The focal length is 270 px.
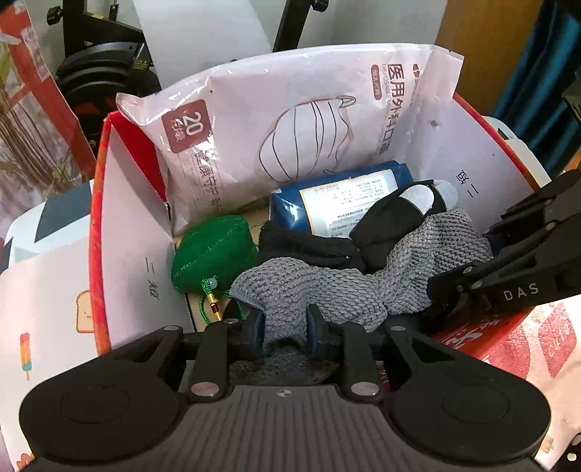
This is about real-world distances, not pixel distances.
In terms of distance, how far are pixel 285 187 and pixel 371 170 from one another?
0.08 meters

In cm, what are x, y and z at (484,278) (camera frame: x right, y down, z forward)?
(11.2, 1.8, 12.2)

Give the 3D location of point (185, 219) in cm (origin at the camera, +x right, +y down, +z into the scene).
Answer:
(-8.3, -2.2, 21.4)

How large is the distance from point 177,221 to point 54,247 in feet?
0.64

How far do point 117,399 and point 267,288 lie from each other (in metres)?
0.10

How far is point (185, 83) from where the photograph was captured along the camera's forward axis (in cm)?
14.6

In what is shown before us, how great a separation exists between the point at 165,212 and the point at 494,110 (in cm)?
96.5

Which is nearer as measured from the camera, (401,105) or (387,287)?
(387,287)

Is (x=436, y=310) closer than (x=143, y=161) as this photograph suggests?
Yes

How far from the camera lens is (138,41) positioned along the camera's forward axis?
45.8 cm

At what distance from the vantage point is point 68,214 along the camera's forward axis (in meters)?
0.27

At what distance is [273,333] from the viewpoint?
0.411 feet

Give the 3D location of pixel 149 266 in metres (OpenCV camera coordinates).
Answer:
(-0.090, 0.013, 0.162)

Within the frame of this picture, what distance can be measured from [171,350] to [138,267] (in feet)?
0.29

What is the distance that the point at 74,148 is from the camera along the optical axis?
46.8cm

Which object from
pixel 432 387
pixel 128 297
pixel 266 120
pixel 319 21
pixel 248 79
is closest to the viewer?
pixel 432 387

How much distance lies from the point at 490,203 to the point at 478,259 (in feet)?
0.27

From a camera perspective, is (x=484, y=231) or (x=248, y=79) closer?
(x=248, y=79)

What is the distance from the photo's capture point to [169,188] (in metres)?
0.19

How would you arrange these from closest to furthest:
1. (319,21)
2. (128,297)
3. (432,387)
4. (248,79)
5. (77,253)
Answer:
(432,387) < (128,297) < (248,79) < (77,253) < (319,21)

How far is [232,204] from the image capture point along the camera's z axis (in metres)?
0.21

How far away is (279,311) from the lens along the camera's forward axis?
13.1 cm

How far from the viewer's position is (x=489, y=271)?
124 millimetres
